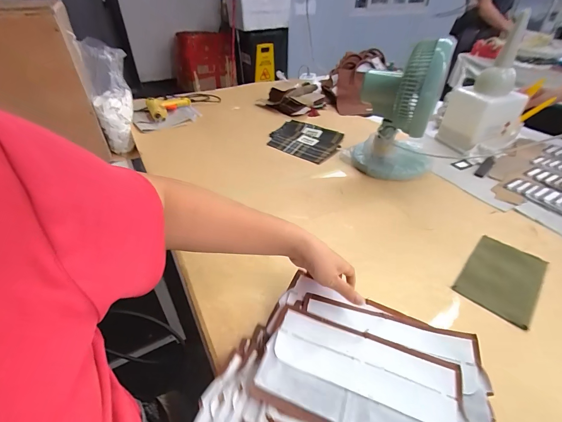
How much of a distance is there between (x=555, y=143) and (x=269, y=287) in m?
0.977

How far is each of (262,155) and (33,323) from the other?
84.6 cm

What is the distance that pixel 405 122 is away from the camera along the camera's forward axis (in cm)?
69.2

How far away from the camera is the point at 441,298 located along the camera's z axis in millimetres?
470

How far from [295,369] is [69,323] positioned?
0.892ft

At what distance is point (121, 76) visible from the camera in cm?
97.6

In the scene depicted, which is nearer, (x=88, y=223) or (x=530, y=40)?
(x=88, y=223)

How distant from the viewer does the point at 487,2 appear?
72.62 inches

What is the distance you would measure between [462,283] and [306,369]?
311 millimetres

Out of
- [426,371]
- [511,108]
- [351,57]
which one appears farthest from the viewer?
[351,57]

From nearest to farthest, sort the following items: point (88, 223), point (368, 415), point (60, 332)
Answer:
point (60, 332)
point (88, 223)
point (368, 415)

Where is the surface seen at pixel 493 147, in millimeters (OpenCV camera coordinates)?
(604, -181, 831)

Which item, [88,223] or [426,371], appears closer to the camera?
[88,223]

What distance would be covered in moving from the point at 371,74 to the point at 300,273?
534mm

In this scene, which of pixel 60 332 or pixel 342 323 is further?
pixel 342 323

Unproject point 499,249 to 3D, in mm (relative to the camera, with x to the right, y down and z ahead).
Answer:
(412, 73, 550)

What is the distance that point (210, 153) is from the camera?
1062 millimetres

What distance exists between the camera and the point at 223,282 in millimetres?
494

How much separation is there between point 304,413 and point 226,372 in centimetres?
10.3

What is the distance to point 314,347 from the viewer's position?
376mm

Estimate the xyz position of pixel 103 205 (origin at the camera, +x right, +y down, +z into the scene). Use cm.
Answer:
(-11.8, -0.4, 19.4)

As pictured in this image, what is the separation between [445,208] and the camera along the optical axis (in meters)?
0.640

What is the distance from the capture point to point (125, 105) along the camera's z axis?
1.021 m
